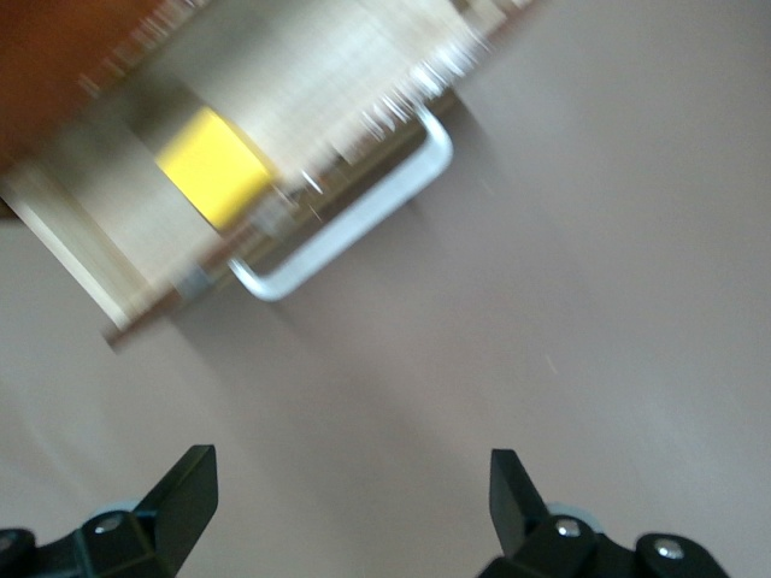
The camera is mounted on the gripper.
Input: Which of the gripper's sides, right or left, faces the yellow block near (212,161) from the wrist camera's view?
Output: left
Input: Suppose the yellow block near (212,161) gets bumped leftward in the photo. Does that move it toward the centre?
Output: no
